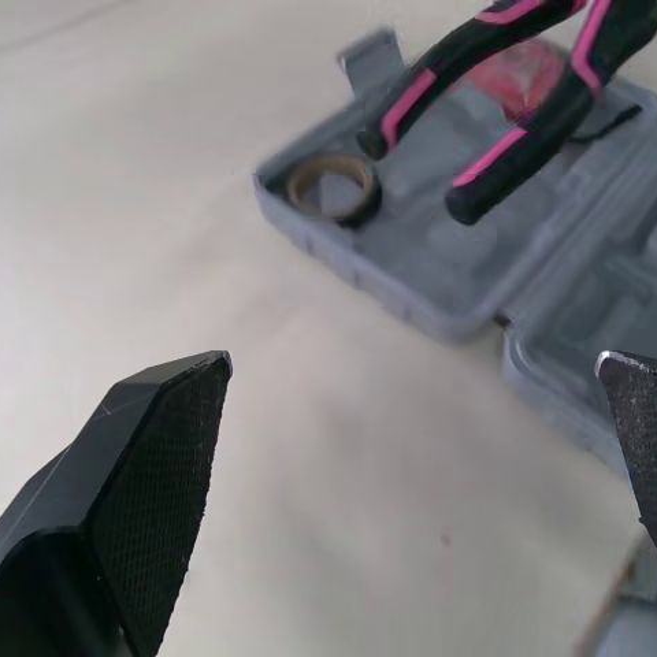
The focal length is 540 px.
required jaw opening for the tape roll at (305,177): 4.2 centimeters
